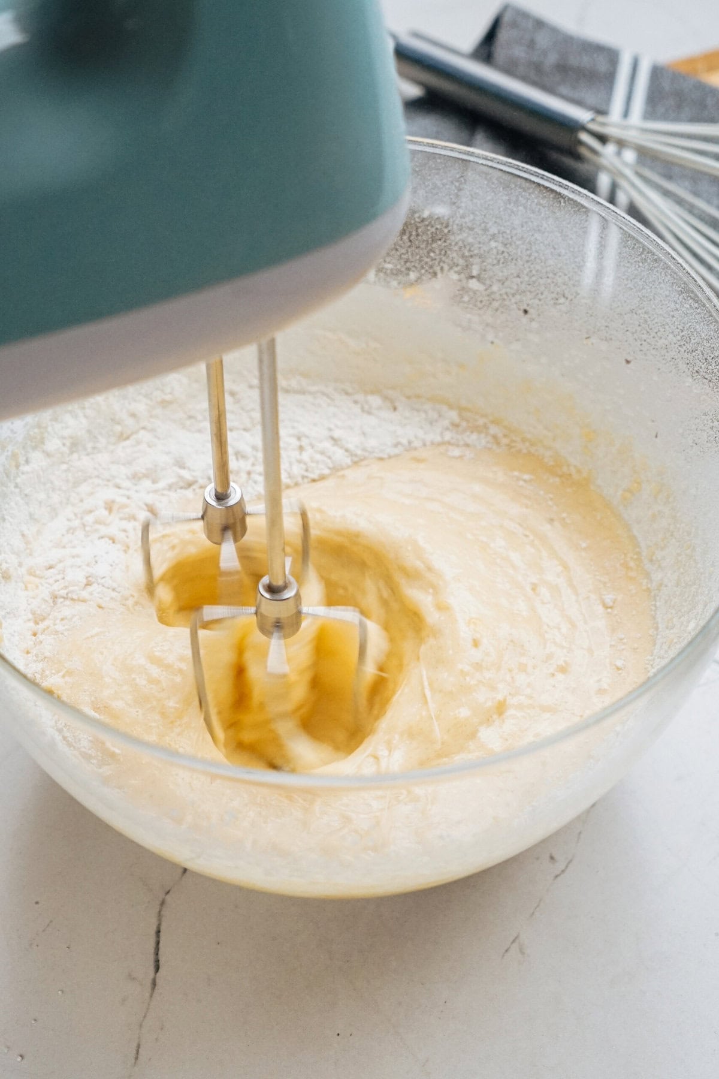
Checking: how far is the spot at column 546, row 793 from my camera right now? 482 mm
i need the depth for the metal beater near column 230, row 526 574 mm
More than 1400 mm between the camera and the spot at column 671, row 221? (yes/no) No
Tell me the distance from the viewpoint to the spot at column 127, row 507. 633 mm
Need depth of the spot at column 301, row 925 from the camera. 536 mm
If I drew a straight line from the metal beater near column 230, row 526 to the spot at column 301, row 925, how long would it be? 136 mm
